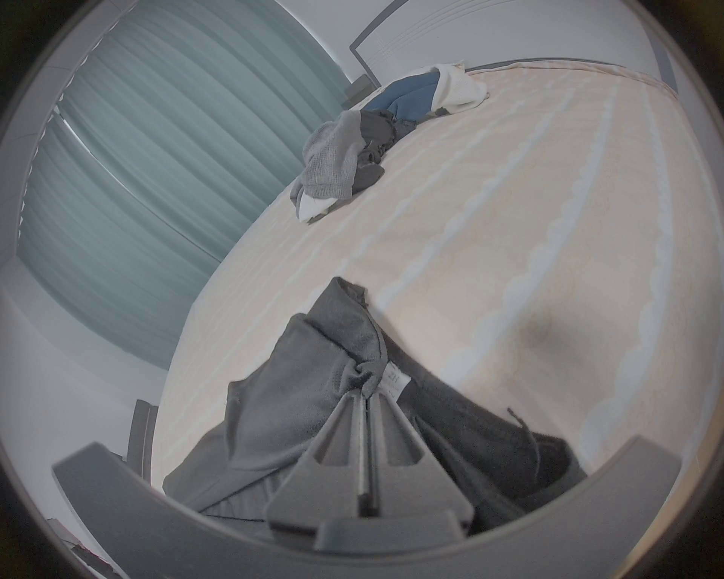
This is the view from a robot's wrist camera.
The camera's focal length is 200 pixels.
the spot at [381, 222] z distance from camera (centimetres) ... 22
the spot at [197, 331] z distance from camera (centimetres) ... 55
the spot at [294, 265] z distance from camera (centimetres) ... 29
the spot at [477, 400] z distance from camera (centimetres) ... 8
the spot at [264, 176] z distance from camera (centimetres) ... 122
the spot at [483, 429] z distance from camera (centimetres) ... 7
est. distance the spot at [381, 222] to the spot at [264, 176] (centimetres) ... 144
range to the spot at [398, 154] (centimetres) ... 31
